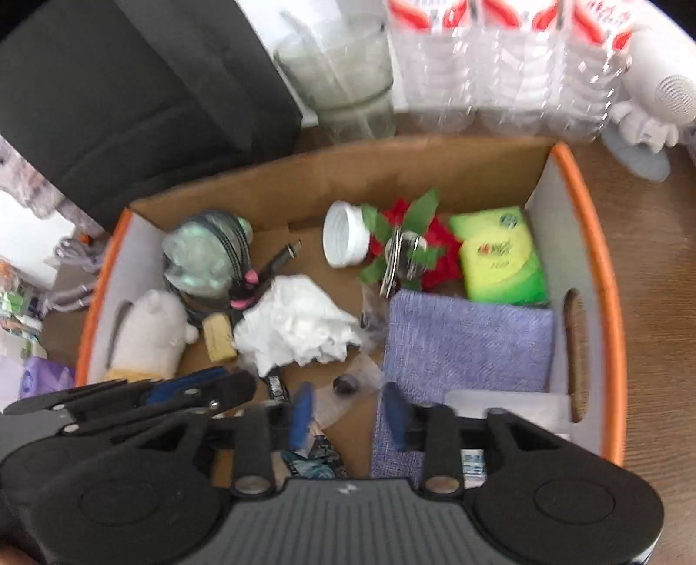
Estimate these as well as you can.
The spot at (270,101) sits 9.0 inches from the camera.
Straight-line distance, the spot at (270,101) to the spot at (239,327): 7.6 inches.
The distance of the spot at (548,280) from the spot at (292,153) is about 9.5 inches.
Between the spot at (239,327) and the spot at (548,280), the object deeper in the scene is the spot at (239,327).
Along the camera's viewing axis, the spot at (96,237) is 14.5 inches out.
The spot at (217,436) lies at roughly 3.0 inches from the camera.
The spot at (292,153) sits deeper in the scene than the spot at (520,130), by 2.1 inches.
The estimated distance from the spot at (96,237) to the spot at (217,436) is 18.9 inches.
